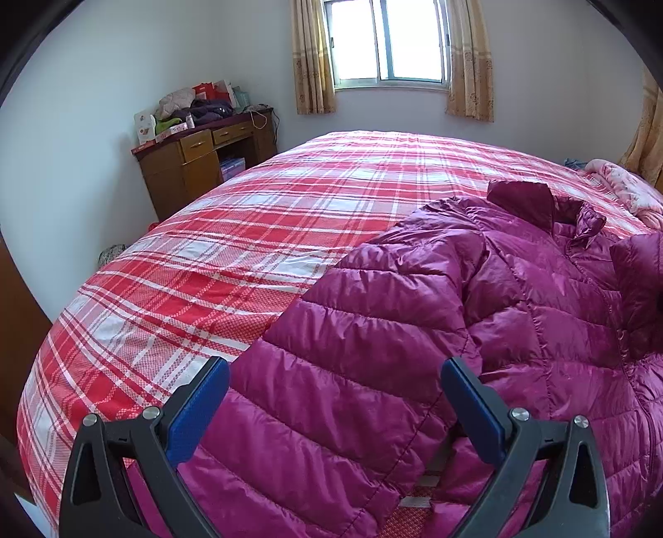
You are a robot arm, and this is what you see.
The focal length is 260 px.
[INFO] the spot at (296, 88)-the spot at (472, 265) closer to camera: the spot at (472, 265)
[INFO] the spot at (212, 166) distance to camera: 4.8ft
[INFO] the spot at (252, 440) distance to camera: 0.4ft
